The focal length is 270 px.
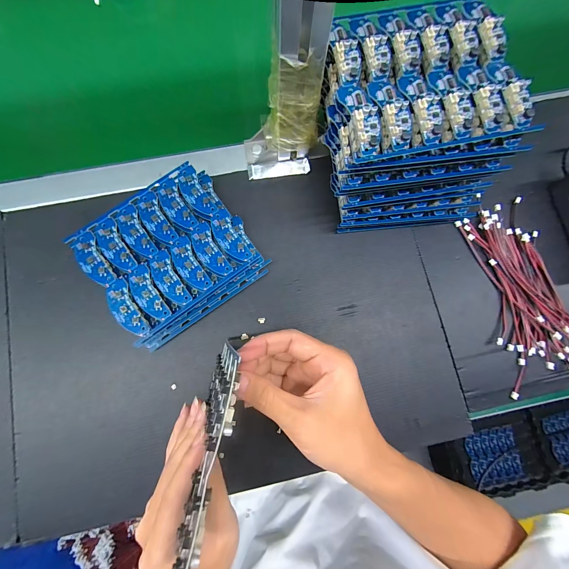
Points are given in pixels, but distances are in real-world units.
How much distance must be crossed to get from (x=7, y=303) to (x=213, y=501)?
31.7 cm

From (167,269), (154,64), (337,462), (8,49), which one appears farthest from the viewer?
(154,64)

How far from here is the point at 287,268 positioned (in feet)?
1.06

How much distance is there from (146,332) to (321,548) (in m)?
0.32

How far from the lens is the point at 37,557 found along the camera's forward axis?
2.423 ft

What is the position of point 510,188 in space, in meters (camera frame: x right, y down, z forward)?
(0.289, -0.122, 0.359)

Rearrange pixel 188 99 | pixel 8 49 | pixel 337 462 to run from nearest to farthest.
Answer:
pixel 337 462 → pixel 8 49 → pixel 188 99

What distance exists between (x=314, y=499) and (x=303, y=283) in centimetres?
28.7

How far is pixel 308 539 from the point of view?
31.6 centimetres

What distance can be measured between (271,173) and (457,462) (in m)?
1.00

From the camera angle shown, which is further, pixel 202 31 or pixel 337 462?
pixel 202 31

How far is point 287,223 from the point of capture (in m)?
0.34

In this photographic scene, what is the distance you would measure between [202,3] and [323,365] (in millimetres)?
965

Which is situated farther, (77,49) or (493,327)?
(77,49)

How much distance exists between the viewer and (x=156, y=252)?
291 millimetres

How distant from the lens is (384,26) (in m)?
0.24

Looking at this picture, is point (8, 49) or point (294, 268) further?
point (8, 49)

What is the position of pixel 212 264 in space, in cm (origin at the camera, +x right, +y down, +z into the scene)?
(-7.8, -2.0, 29.0)

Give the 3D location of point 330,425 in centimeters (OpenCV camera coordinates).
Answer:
(3.0, 9.2, 17.6)

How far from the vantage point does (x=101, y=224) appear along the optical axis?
0.958 feet

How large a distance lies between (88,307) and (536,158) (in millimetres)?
584

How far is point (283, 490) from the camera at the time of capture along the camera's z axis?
379mm

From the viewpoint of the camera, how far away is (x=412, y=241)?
0.34 m
